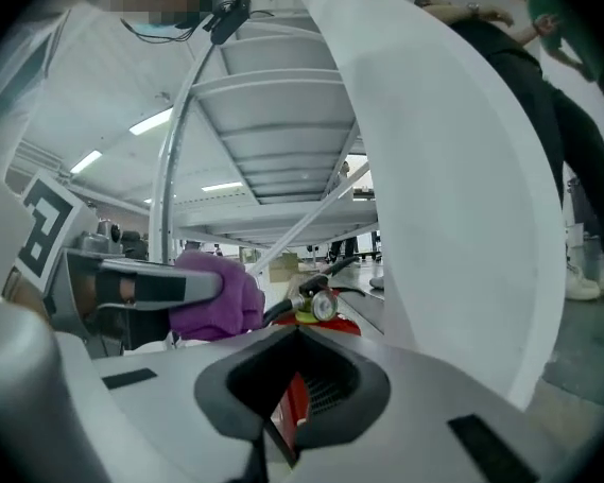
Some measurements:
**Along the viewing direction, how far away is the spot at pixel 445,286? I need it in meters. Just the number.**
0.126

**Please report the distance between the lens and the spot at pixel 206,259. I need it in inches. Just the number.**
5.8

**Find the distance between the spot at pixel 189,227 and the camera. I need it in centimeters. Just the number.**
36.6

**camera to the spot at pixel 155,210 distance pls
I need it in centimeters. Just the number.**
26.3

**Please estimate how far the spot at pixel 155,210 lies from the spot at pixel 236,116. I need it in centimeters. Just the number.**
44.3

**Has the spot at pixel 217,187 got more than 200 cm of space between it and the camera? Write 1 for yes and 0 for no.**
1

